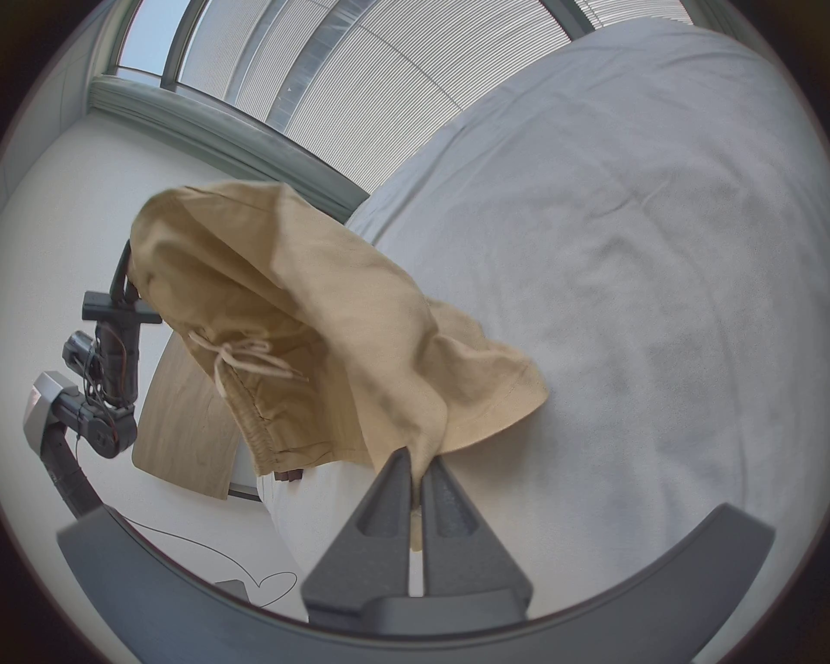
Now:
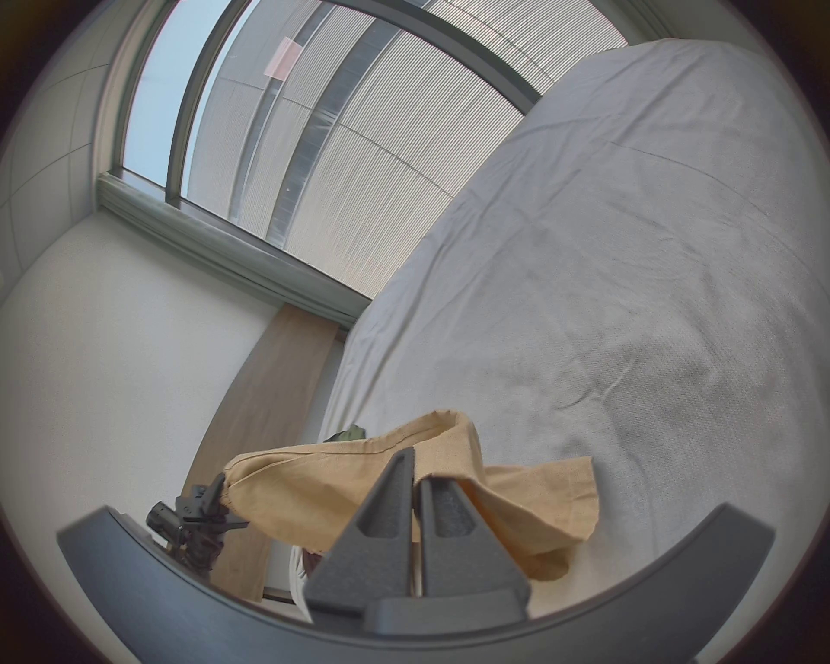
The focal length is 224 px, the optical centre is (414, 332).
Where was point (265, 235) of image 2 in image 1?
[264, 119]
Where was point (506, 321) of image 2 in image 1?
[535, 164]
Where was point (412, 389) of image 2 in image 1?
[415, 242]
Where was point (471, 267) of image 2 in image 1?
[498, 136]
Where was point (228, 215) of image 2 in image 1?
[226, 97]
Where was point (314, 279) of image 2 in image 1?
[313, 163]
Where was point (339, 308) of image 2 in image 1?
[338, 200]
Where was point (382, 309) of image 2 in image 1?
[385, 194]
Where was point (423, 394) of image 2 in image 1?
[429, 241]
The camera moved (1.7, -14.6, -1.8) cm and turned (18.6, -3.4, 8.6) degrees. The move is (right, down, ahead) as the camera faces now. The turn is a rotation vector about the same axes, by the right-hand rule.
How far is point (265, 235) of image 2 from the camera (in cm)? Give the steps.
Match in image 1: (264, 119)
Lens distortion: too large to triangulate
Estimated depth ≈ 116.9 cm
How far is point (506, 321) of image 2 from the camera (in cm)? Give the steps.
Match in image 1: (535, 164)
Lens distortion: too large to triangulate
Estimated depth ≈ 30.1 cm
